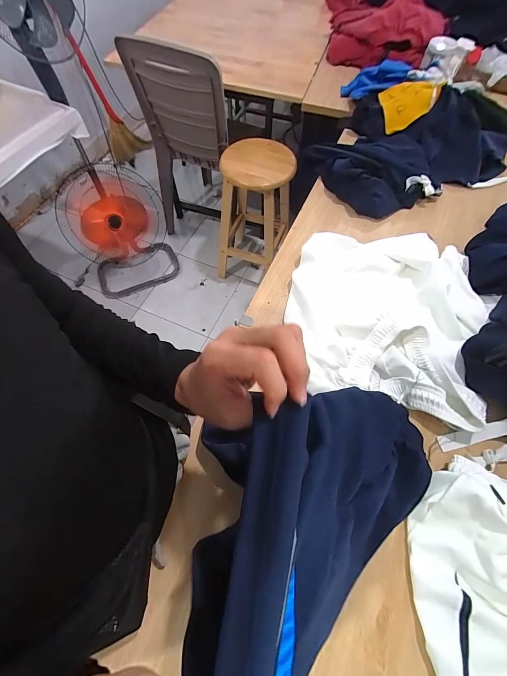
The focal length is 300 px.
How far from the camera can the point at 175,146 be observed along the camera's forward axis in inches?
56.17

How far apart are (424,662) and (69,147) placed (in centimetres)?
267.6

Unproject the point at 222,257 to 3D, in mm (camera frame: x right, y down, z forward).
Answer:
(-164, -422, 1557)

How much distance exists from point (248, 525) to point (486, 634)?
0.416 m

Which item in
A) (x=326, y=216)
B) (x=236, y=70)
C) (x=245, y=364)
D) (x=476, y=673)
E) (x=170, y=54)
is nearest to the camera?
(x=245, y=364)

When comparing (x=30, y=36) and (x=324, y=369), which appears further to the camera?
(x=30, y=36)

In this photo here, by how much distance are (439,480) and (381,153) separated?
765mm

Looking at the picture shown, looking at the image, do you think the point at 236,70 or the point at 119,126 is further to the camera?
the point at 119,126

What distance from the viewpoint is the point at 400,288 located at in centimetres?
62.3

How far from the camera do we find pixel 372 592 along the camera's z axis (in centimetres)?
41.2

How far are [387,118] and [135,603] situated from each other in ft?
3.863

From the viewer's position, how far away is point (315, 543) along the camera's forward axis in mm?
281

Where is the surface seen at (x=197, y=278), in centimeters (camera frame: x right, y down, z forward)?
(-32.0, -33.8, 169.3)

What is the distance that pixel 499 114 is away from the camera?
34.22 inches

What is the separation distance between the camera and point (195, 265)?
1739 millimetres

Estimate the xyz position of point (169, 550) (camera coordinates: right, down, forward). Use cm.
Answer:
(-12.0, 30.3, 42.4)

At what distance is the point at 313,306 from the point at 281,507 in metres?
0.422

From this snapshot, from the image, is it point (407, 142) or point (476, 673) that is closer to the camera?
point (476, 673)

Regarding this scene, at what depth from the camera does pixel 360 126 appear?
3.001ft

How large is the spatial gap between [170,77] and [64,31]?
2.526 ft

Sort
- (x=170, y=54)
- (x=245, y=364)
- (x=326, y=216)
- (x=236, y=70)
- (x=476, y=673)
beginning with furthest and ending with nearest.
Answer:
(x=236, y=70) > (x=170, y=54) > (x=326, y=216) > (x=476, y=673) > (x=245, y=364)

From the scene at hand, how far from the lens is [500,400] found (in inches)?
19.73

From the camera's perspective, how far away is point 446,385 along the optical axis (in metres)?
0.517
